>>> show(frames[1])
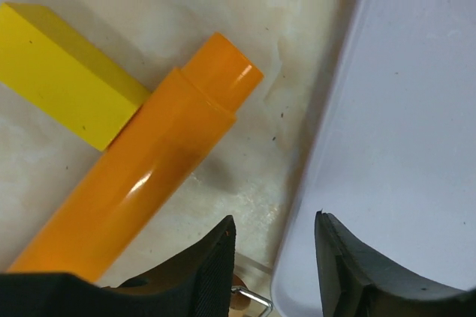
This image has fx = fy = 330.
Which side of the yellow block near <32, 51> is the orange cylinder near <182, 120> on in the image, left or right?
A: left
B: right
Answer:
B
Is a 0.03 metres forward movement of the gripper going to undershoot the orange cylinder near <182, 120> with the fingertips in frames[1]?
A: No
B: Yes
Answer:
A
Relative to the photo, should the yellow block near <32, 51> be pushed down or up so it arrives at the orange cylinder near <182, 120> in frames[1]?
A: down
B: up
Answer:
A
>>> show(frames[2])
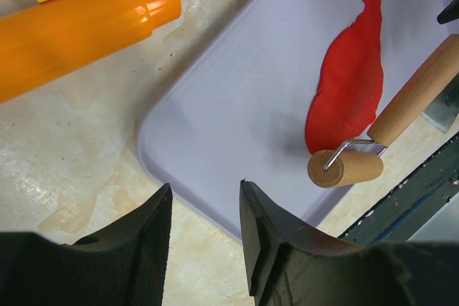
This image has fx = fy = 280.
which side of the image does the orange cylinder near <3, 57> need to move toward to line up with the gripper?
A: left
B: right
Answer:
B
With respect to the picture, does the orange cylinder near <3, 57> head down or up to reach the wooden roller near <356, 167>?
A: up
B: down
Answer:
B
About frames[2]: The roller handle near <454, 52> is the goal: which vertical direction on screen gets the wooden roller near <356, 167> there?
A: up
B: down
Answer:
A
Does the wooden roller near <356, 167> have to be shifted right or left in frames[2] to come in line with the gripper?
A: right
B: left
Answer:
B
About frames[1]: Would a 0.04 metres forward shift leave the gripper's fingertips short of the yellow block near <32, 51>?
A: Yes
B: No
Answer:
B
